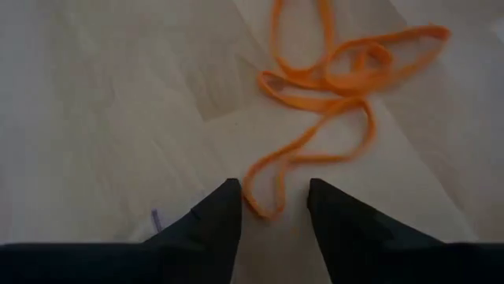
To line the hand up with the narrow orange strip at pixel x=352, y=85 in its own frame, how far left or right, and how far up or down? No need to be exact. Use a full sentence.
To line the gripper up with the narrow orange strip at pixel x=352, y=85 in its own frame, it should move 4 centimetres right and 4 centimetres up.
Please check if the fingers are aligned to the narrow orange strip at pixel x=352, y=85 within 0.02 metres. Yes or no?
no
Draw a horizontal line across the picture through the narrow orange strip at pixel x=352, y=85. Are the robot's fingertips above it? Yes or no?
No.
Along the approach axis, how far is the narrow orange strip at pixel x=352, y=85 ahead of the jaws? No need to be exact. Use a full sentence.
The remaining forward travel before the fingers are even with the narrow orange strip at pixel x=352, y=85 is 3 centimetres.
